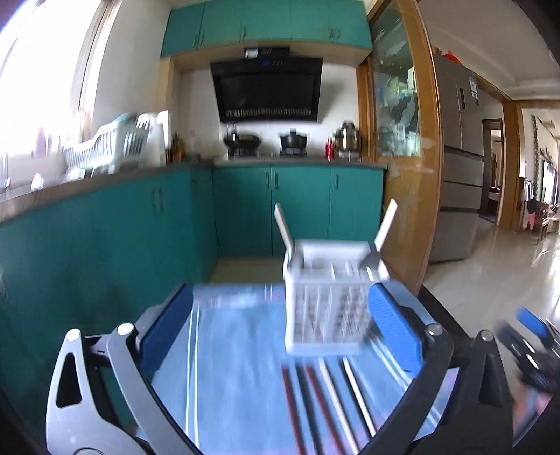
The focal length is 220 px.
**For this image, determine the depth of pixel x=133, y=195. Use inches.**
23.7 in

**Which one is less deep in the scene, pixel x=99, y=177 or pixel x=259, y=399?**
pixel x=259, y=399

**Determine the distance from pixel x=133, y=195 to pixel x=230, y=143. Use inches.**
42.9 in

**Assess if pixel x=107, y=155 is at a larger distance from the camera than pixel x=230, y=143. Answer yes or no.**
no

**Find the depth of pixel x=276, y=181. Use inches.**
58.0 in

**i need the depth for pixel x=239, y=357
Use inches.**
11.7 in

